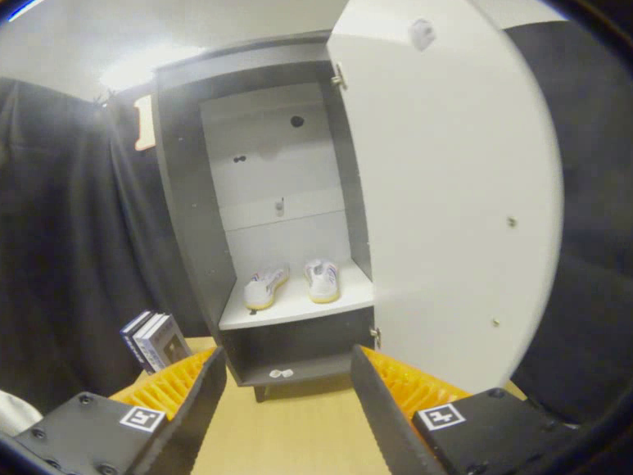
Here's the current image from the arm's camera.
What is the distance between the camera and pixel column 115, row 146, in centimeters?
82.6 centimeters

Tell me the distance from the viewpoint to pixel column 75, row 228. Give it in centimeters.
63.5 centimeters

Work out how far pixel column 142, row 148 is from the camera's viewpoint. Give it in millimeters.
848 millimeters

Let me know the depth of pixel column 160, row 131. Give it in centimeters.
37.1 centimeters

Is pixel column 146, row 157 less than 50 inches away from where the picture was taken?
yes

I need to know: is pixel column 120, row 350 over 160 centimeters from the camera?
no

